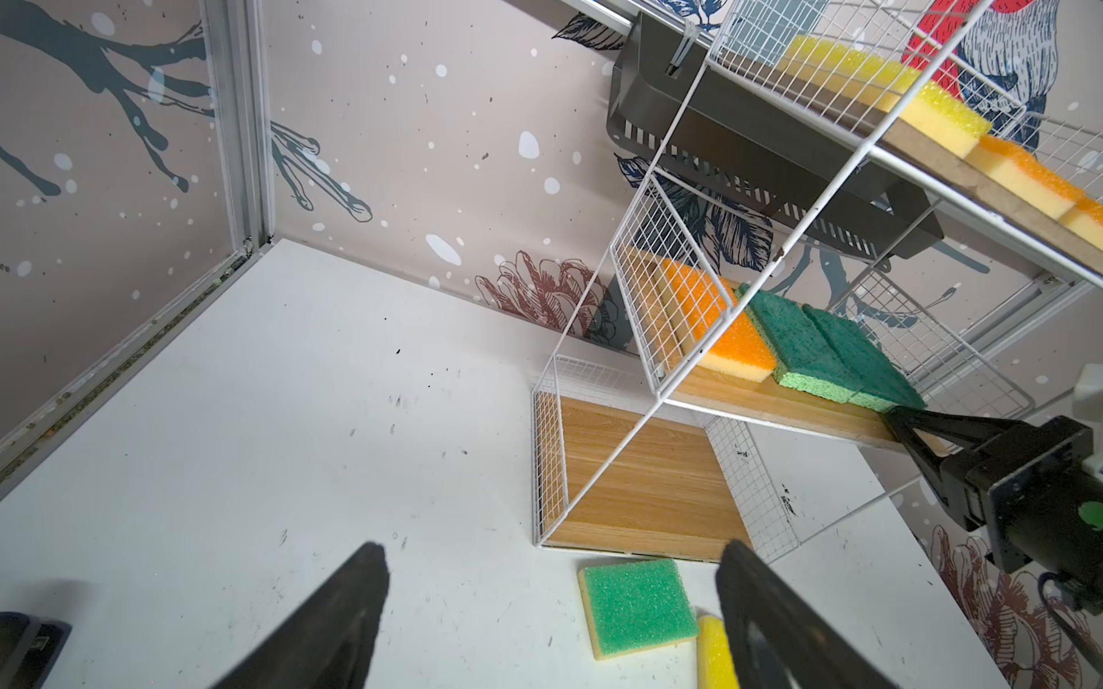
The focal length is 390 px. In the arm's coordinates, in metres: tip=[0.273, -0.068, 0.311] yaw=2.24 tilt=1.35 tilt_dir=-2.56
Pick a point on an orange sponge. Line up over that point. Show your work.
Orange sponge: at (741, 357)
Where the gripper would land: below the image
Gap right in the image ~ 0.177 m
Gap up in the image ~ 0.177 m
Image right, in the arm's axes = (cos(yaw), sin(yaw)) = (cos(2.24), sin(2.24)) = (-0.620, 0.784)
Image up, in the arm's axes = (-sin(yaw), cos(yaw)) = (-0.784, -0.620)
Move = gap right * image right + gap up * image up = 0.177 * (-0.620, 0.784) + 0.177 * (-0.784, -0.620) = (-0.249, 0.029) m
Goal = tip + move = (0.273, -0.068) + (-0.249, 0.029) = (0.024, -0.039) m
Distance to move = sqrt((-0.249)**2 + 0.029**2) = 0.251 m
Lined up before moving (within 0.02 m)? 0.251 >= 0.02, so no
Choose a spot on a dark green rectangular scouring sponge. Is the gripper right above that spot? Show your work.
Dark green rectangular scouring sponge: at (633, 596)
Where the gripper would land: below the image
Gap right in the image ~ 0.210 m
Gap up in the image ~ 0.101 m
Image right, in the arm's axes = (cos(yaw), sin(yaw)) = (cos(2.24), sin(2.24)) = (-0.620, 0.784)
Image up, in the arm's axes = (-sin(yaw), cos(yaw)) = (-0.784, -0.620)
Move = gap right * image right + gap up * image up = 0.210 * (-0.620, 0.784) + 0.101 * (-0.784, -0.620) = (-0.209, 0.102) m
Goal = tip + move = (0.273, -0.068) + (-0.209, 0.102) = (0.064, 0.034) m
Distance to move = sqrt((-0.209)**2 + 0.102**2) = 0.233 m
Lined up (within 0.02 m)? 0.233 >= 0.02, so no
